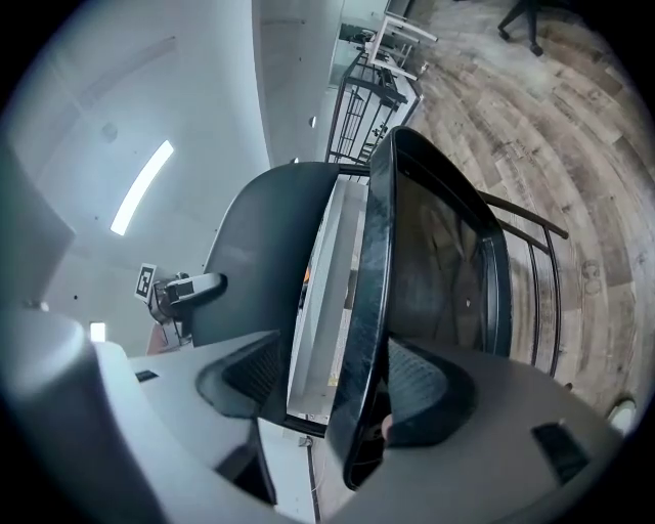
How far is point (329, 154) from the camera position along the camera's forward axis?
106.06 inches

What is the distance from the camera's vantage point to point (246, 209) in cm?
25.5

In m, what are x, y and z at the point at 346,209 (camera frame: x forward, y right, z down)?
(0.322, 0.038, -0.106)

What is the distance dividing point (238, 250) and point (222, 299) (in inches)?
3.27

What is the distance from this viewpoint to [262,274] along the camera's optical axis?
0.22 m

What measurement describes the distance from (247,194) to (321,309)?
258 mm

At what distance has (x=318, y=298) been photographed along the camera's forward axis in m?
0.27

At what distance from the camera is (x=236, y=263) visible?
22.9cm

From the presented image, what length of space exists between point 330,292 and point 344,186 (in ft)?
0.74

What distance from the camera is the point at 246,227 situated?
24.5cm

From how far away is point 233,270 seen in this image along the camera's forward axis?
0.23 m

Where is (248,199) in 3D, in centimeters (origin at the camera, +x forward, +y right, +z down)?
(26.2, -15.2, -11.2)

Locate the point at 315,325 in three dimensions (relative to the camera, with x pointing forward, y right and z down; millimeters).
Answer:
(256, -23, 118)

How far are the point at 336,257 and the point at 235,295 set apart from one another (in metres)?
0.18

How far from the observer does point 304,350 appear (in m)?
0.25

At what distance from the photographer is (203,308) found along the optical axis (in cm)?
19.8

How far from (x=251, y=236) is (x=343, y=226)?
0.578ft
